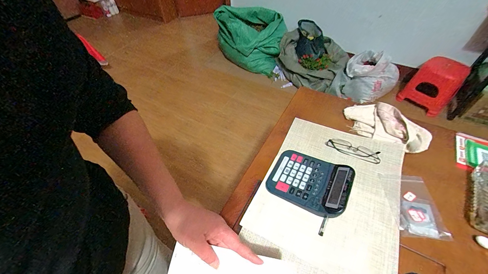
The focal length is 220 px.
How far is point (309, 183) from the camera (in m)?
0.49
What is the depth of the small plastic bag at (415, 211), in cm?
48.8
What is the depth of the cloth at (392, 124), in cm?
62.1
